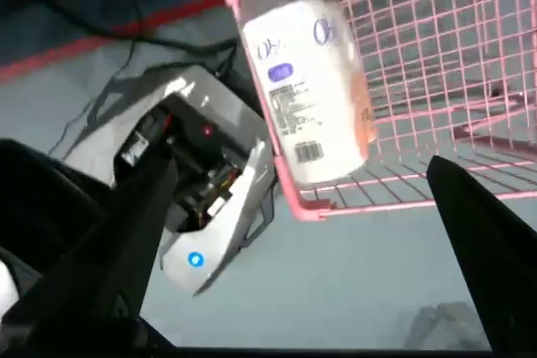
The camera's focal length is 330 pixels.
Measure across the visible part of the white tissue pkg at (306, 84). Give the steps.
Actual span ≈ 10.3 cm
Opposite edges: (262, 98), (361, 67)
Span in pixels = √((361 − 262)² + (98 − 67)²) = 104 px
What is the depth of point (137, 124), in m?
0.900
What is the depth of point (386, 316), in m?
1.166
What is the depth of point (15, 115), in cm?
104.6
